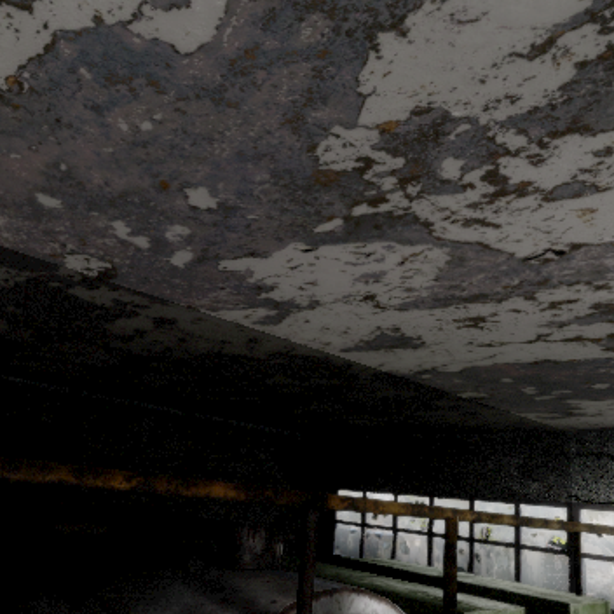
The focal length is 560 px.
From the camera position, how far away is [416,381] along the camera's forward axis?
432 inches

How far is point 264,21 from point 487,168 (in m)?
1.98

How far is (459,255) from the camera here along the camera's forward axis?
18.7 ft

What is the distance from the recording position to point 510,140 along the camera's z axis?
13.2 ft

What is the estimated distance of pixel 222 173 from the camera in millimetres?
4448

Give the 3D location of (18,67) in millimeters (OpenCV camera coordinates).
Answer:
(-1786, -1458, 3394)

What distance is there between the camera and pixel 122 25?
10.2ft

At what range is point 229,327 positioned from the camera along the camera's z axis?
8305 millimetres

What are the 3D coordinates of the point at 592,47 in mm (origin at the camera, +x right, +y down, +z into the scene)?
(1414, -1290, 3309)

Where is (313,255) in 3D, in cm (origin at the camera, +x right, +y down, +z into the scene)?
(2, -49, 581)

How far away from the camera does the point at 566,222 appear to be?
503cm

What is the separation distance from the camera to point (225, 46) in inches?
128

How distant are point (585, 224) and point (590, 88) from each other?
1704 millimetres

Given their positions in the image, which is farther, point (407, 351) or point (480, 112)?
point (407, 351)

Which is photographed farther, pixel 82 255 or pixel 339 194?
pixel 82 255

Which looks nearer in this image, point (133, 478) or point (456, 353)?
point (133, 478)

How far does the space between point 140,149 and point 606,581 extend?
38.7 meters

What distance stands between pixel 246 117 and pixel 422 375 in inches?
298

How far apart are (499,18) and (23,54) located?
2.61 m

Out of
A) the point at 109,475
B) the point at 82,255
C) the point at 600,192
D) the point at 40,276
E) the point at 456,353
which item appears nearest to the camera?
the point at 109,475

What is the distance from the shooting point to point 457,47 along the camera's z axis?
3.30m

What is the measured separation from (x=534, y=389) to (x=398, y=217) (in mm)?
7268

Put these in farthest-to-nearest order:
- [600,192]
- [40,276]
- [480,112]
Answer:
[40,276] > [600,192] > [480,112]
